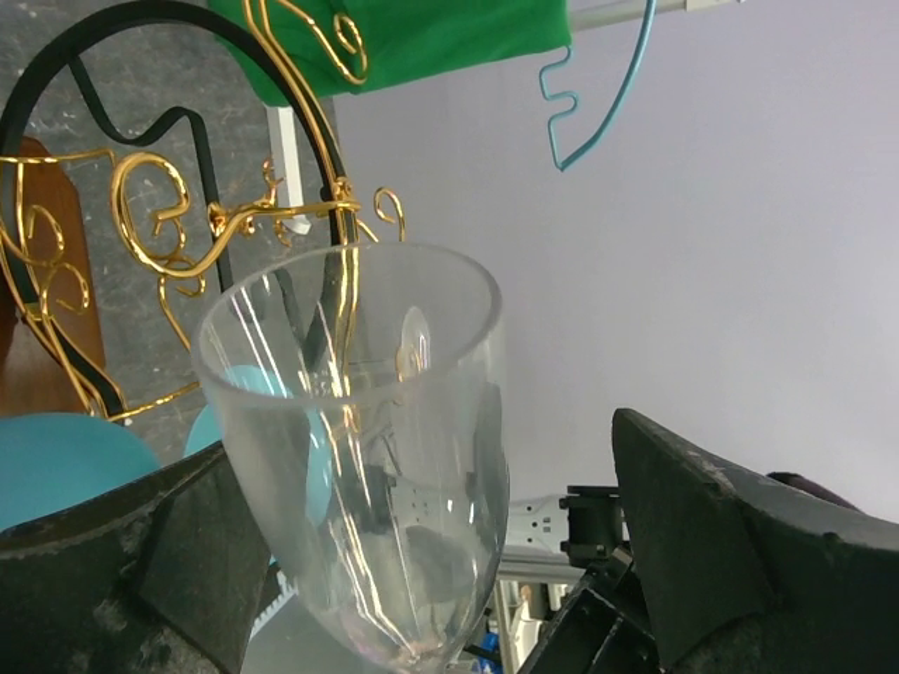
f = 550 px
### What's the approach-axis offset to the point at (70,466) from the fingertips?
2.9 cm.

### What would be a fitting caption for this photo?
A clear plastic cup sits between dark gripper fingers, with curled gold metalwork behind it.

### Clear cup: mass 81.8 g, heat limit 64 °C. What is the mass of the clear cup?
81.8 g

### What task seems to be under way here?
The gripper seems to be picking up or placing a clear cup.

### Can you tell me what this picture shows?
A wrist-camera view shows a transparent cup between two dark gripper fingers, with gold scrolled wire, a black curved band, teal objects, green cloth and a pale wall around it.

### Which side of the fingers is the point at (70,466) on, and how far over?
Left 16.8 cm.

